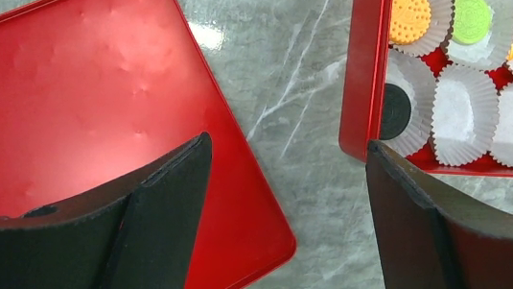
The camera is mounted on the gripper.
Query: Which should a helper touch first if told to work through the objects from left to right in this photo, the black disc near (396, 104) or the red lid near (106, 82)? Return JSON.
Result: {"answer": "the red lid"}
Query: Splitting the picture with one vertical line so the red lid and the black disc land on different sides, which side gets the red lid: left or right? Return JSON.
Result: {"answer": "left"}
